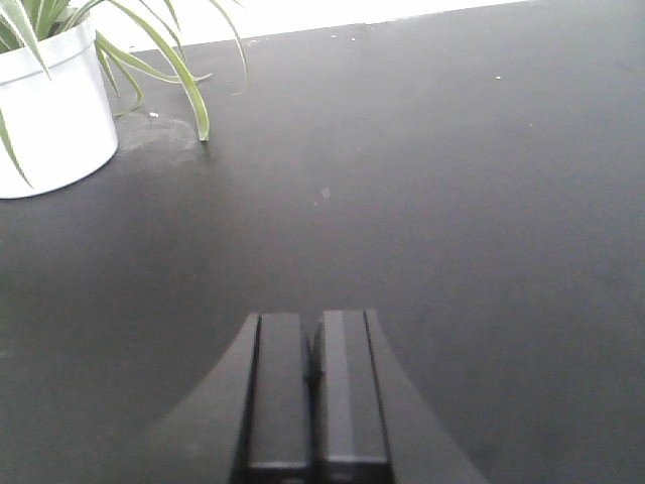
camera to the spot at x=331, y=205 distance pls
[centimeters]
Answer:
approx. 39.9 centimeters
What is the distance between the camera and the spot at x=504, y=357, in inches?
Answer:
approx. 10.4 inches
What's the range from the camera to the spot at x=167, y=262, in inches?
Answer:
approx. 14.5 inches
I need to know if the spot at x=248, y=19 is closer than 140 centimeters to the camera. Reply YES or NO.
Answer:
YES
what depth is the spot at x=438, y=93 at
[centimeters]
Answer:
approx. 54.4 centimeters
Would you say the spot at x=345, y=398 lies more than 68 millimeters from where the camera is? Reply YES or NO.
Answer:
YES
